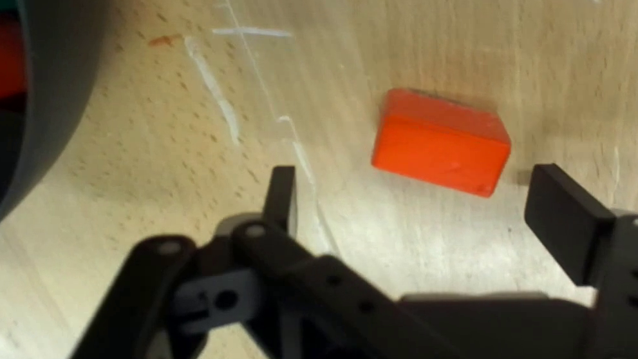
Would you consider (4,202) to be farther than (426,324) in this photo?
Yes

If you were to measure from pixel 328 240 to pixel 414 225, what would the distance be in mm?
35

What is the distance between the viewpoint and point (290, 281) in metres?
0.092

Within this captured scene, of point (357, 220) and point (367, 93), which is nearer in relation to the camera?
point (367, 93)

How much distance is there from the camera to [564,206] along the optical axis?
136mm

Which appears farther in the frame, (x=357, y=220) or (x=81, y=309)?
(x=81, y=309)

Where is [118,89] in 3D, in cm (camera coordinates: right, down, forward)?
(-7.4, -3.4, 17.9)

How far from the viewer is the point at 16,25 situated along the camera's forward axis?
0.548 feet

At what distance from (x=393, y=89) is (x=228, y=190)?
76mm

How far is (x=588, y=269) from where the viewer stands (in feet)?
0.420

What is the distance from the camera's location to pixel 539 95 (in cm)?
15.1

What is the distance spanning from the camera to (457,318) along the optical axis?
8.8 cm

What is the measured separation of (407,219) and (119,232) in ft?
0.405

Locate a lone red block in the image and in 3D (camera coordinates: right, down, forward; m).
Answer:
(441, 144), at (0.035, -0.010, 0.134)

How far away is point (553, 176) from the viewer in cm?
14.5

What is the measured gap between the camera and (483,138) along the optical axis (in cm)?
13.2

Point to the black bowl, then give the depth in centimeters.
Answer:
(55,44), 11.4 centimeters

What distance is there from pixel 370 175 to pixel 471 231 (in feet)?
0.143

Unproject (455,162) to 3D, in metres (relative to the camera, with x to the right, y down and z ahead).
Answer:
(0.040, -0.005, 0.136)
